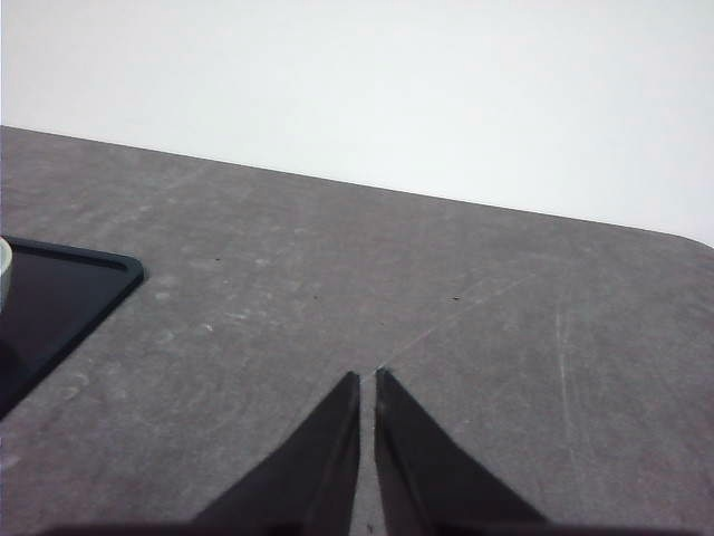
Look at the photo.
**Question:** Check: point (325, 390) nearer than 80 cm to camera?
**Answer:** Yes

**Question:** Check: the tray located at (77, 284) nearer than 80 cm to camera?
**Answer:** Yes

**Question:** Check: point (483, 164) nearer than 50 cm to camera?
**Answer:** No

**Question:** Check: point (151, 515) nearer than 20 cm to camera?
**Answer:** No

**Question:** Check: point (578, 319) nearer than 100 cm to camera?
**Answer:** Yes

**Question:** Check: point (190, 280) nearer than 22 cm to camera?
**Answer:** No

